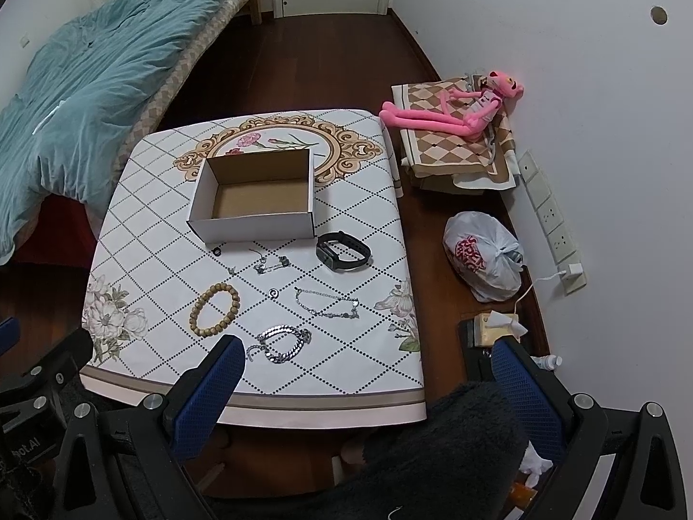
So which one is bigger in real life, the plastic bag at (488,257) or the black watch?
The plastic bag.
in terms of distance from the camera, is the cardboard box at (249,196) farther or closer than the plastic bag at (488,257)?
Closer.
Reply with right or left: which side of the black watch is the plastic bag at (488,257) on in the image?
Right.
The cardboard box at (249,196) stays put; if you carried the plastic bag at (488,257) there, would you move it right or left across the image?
Left.
